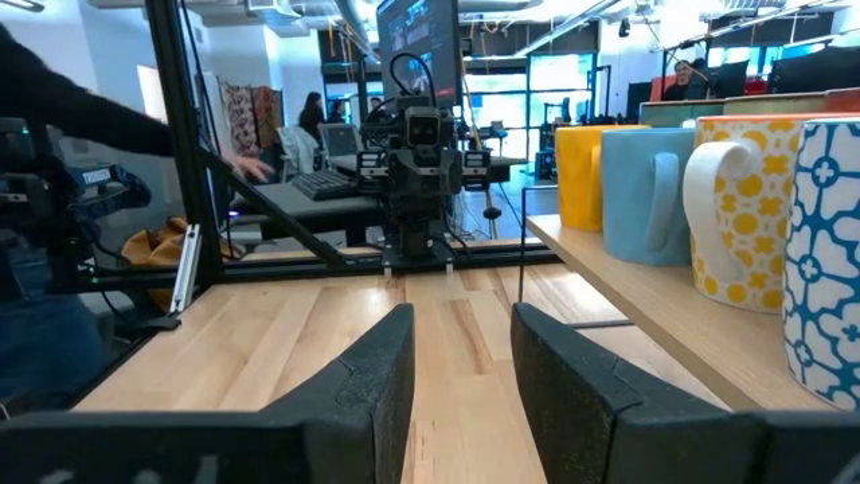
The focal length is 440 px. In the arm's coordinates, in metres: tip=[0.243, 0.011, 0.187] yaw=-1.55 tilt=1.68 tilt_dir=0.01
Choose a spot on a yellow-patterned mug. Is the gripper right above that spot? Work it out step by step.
Yellow-patterned mug: pixel (739, 172)
Going straight down, the gripper lands: below the image
Gap right in the image ≈ 0.150 m
Gap up in the image ≈ 0.120 m
Image right, in the arm's axes = (cos(yaw), sin(yaw)) = (cos(-1.55), sin(-1.55)) = (0.021, -1.000)
Image up, in the arm's axes = (-sin(yaw), cos(yaw)) = (1.000, 0.021)
Move = gap right · image right + gap up · image up = 0.150 · (0.021, -1.000) + 0.120 · (1.000, 0.021) = (0.123, -0.147) m
Target = tip + move = (0.243, 0.011) + (0.123, -0.147) = (0.366, -0.136) m
Length of the move = √(0.123² + (-0.147)²) = 0.192 m
Lined up (within 0.02 m)? 0.192 ≥ 0.02, so no
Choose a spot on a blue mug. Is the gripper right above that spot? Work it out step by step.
Blue mug: pixel (647, 153)
Going straight down, the gripper lands: below the image
Gap right in the image ≈ 0.142 m
Gap up in the image ≈ 0.201 m
Image right, in the arm's axes = (cos(yaw), sin(yaw)) = (cos(-1.55), sin(-1.55)) = (0.021, -1.000)
Image up, in the arm's axes = (-sin(yaw), cos(yaw)) = (1.000, 0.021)
Move = gap right · image right + gap up · image up = 0.142 · (0.021, -1.000) + 0.201 · (1.000, 0.021) = (0.204, -0.138) m
Target = tip + move = (0.243, 0.011) + (0.204, -0.138) = (0.447, -0.127) m
Length of the move = √(0.204² + (-0.138)²) = 0.246 m
Lined up (within 0.02 m)? 0.246 ≥ 0.02, so no
